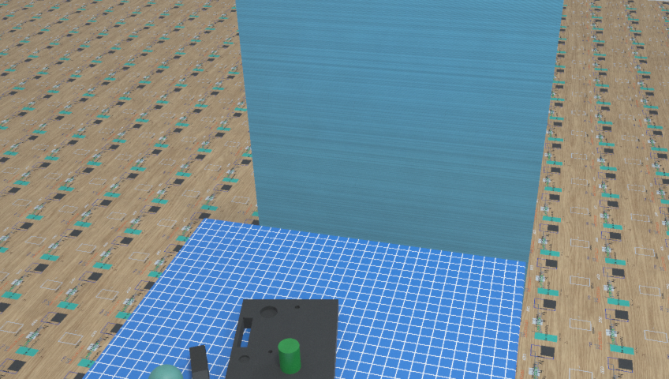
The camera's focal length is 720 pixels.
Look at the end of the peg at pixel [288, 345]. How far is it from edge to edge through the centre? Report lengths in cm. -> 2.6 cm
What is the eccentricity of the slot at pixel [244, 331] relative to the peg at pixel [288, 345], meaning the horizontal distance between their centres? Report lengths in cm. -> 9.0 cm
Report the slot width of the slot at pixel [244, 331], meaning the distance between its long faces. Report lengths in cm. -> 1.4 cm
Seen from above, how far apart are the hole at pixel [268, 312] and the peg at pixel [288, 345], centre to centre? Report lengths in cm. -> 10.7 cm
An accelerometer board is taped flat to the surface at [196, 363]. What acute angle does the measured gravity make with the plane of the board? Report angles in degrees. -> 90 degrees
